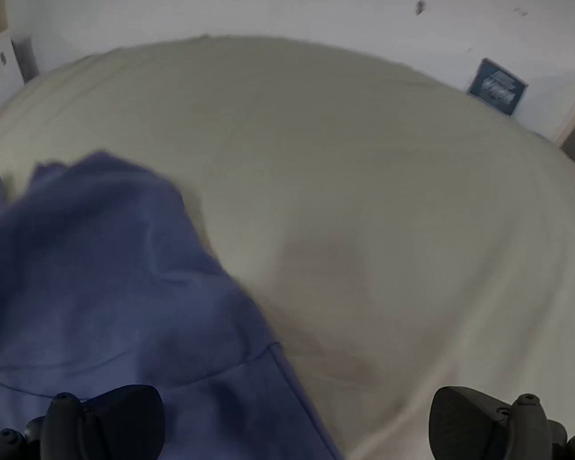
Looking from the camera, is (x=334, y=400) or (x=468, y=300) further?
(x=468, y=300)

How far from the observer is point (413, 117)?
0.20 meters

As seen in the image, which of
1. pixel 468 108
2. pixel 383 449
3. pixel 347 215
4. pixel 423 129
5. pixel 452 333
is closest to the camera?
pixel 383 449

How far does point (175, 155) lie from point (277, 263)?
9.6cm

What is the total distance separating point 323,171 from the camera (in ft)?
0.47

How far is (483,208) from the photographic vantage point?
0.471ft

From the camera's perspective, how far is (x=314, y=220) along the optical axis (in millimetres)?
124

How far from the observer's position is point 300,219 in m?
0.12

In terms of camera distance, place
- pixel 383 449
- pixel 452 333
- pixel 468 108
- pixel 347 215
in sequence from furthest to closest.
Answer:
pixel 468 108 > pixel 347 215 > pixel 452 333 > pixel 383 449

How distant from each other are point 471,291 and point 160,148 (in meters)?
0.20

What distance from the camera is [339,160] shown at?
5.97 inches

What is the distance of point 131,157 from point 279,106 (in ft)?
0.37

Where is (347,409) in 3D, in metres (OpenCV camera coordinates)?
(0.022, 0.066, 0.076)

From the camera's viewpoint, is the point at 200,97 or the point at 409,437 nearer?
the point at 409,437

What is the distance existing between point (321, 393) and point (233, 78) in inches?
10.10

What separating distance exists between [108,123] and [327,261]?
218 millimetres

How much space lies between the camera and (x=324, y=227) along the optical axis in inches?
4.83

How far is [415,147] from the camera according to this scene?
171 millimetres

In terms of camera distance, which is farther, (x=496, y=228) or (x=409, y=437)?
(x=496, y=228)

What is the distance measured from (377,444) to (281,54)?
36.0 centimetres

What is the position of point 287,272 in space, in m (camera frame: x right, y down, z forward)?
(0.000, 0.018, 0.108)

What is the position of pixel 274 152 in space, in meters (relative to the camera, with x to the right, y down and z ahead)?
(-0.008, -0.047, 0.151)

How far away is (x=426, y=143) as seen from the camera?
0.580ft
